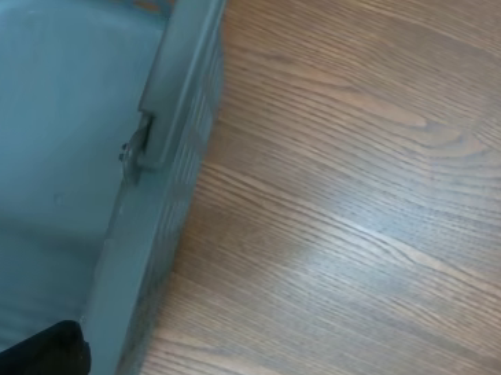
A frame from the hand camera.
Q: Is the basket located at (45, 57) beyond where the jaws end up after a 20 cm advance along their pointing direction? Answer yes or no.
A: Yes.
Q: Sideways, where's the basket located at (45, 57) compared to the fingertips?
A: It comes to 241 mm to the left.
